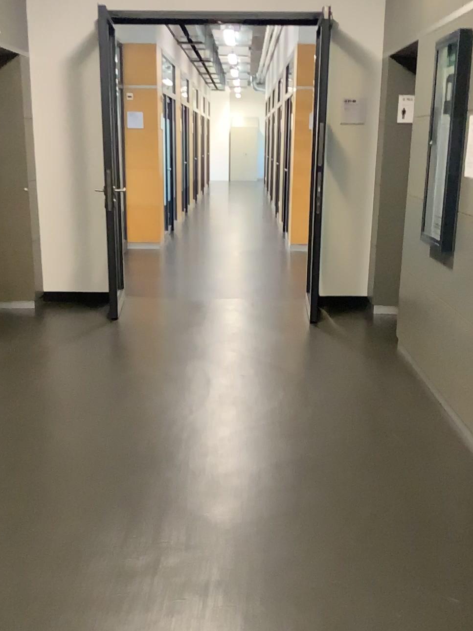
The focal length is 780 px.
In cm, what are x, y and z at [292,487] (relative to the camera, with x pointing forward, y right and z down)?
(334, 24, 74)

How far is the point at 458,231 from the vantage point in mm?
4098

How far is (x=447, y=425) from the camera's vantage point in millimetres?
4070

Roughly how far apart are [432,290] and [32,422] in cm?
235

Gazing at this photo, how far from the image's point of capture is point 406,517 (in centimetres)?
308

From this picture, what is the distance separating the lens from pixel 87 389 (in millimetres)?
4600

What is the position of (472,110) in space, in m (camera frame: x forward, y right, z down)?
(3.92, 1.16, -1.01)

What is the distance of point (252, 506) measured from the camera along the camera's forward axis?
3155 millimetres

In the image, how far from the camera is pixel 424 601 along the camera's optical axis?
8.22 ft

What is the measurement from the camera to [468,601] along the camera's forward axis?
8.22ft

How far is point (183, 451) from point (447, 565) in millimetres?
1425

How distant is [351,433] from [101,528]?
1529mm

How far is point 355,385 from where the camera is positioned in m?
4.74

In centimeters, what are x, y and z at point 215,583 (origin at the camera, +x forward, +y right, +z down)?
(259, -7, 90)

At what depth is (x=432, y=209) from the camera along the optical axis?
4.53 meters
